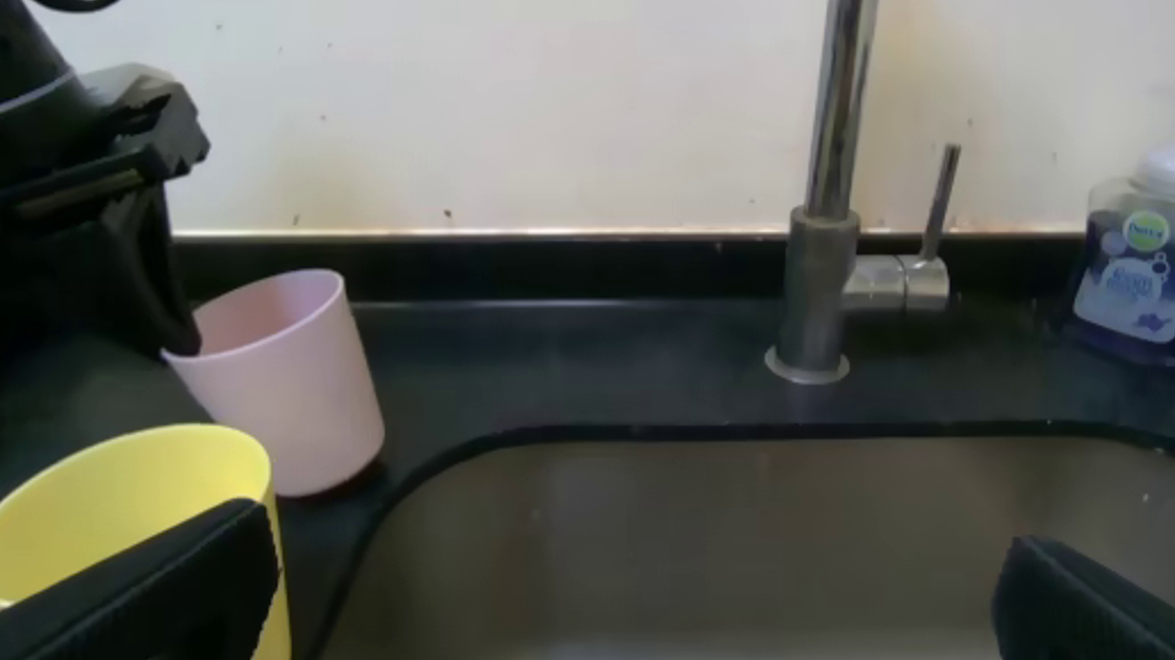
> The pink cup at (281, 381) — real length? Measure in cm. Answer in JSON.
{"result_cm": 9.5}
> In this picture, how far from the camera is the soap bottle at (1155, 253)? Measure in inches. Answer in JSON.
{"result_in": 16.8}
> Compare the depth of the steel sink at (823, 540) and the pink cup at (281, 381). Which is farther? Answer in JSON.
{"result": "steel sink"}
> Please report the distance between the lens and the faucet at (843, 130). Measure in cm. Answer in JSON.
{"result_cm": 37.7}
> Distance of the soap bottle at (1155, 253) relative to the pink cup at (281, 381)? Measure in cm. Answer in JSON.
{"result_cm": 46.2}
